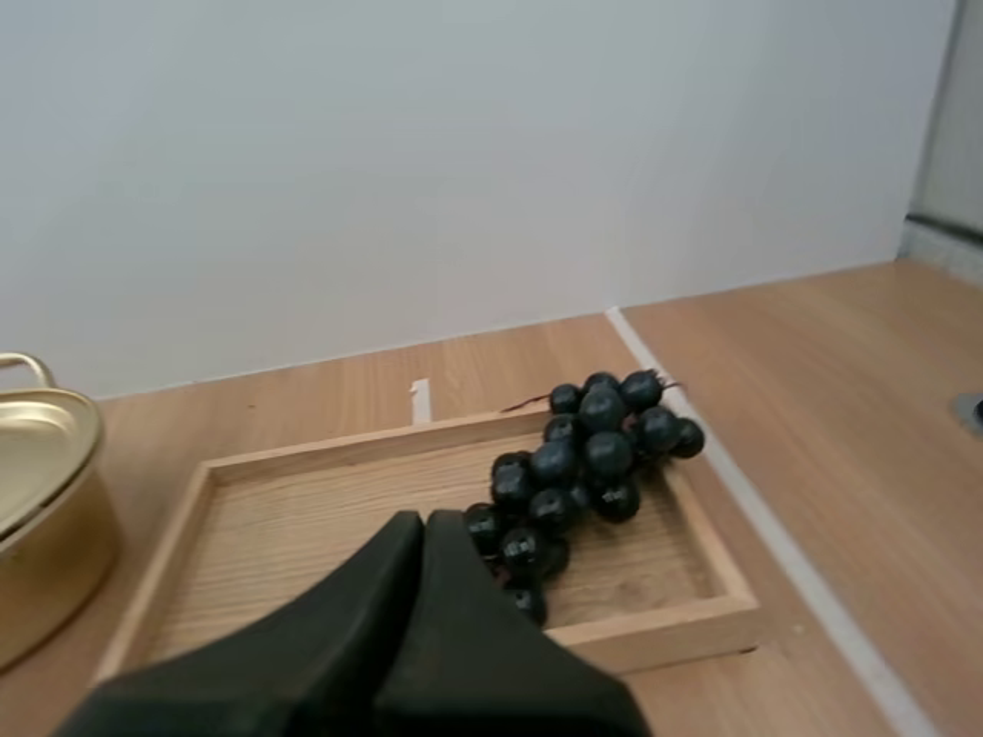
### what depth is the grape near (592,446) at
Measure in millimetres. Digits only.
259

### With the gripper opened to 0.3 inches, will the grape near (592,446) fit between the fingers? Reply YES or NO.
NO

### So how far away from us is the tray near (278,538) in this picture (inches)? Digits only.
12.2

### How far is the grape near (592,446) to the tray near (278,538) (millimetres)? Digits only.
172

